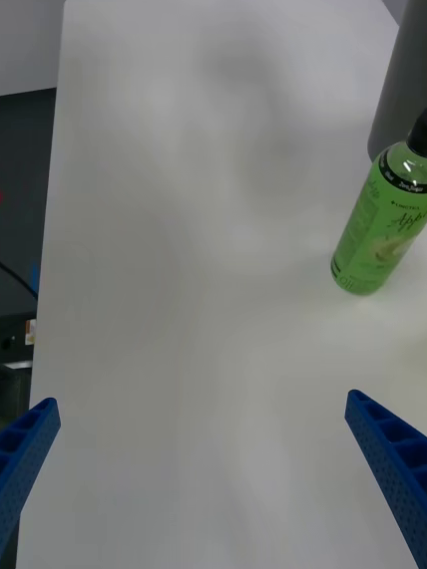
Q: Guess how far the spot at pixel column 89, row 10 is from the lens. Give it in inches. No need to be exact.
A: 29 inches
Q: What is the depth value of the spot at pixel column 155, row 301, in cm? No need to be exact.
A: 43 centimeters
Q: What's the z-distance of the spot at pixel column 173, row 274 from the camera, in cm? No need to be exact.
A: 45 centimeters
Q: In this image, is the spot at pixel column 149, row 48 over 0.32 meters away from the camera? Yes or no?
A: Yes
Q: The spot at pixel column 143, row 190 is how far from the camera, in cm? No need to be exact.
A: 52 centimeters
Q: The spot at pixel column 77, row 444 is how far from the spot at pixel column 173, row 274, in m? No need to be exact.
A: 0.20 meters
